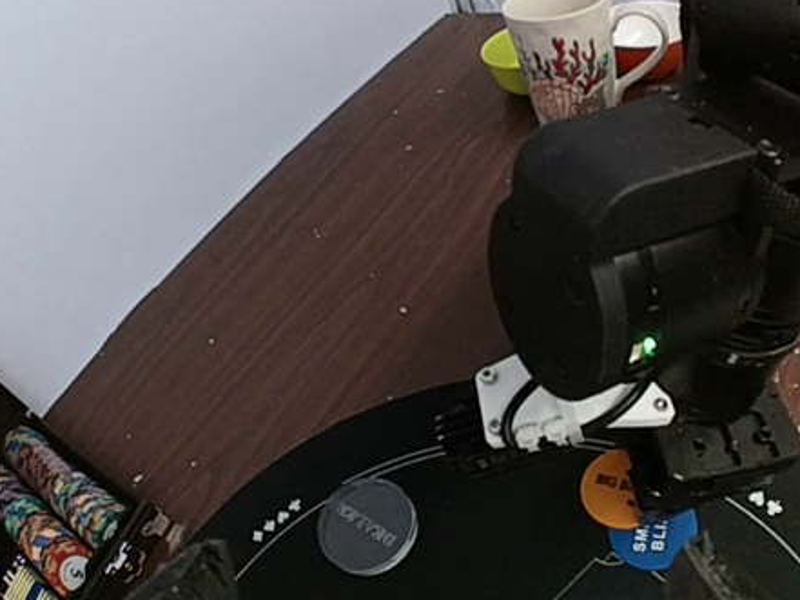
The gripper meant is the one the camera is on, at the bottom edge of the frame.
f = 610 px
**Does the orange disc @ (604, 488) appear on the left or right relative to the tool tip?
[A] right [B] left**
A

**How far must the fingertips go to be at the white patterned mug?
[A] 307 mm [B] 440 mm**
B

**What about the blue disc @ (650, 546), within 600 mm of the jaw tips?
[A] Yes [B] No**
A

